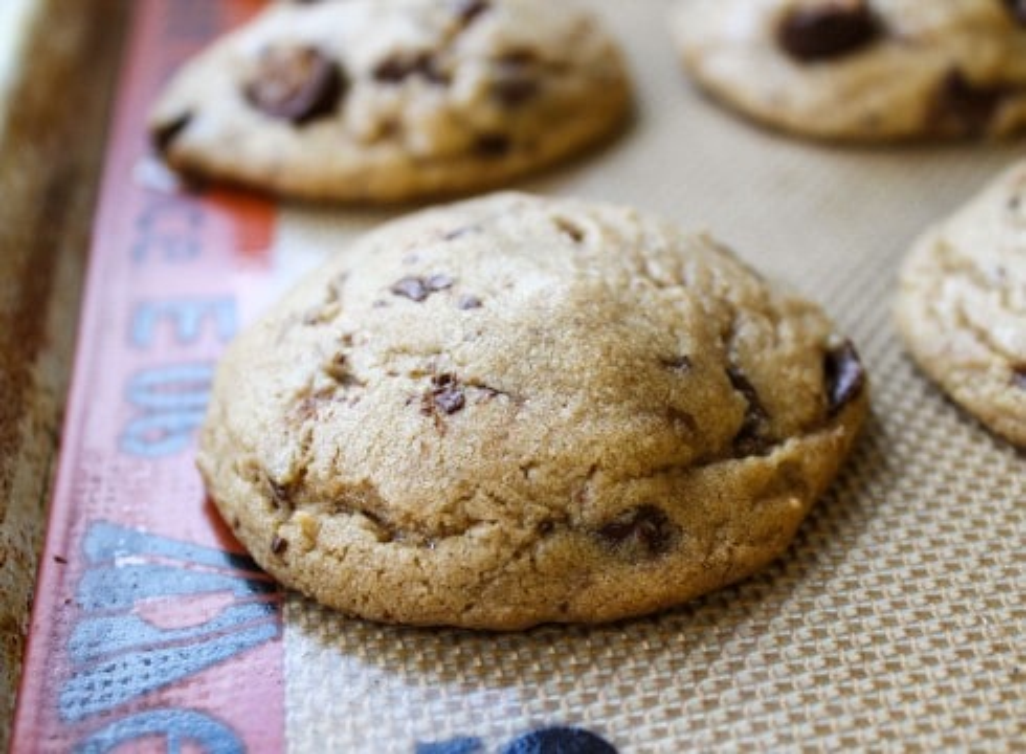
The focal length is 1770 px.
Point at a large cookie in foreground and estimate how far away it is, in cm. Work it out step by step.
Location: (526, 422)
Edge pixels: (206, 447), (865, 390)
Apparent size = sqrt((865 - 206)**2 + (447 - 390)**2) = 661 px
Actual size ~ 8.4 cm
Distance from the camera = focal length * actual size / apparent size = 1770 * 8.4 / 661 = 22.5 cm
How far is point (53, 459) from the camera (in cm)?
24.6
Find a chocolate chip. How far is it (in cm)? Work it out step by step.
Location: (296, 84)
Edge pixels: (248, 84), (344, 84)
Apparent size = 344 - 248 = 96 px
Actual size ~ 1.6 cm
Distance from the camera = focal length * actual size / apparent size = 1770 * 1.6 / 96 = 29.5 cm
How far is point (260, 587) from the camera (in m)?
0.226
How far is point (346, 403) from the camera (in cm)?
22.6
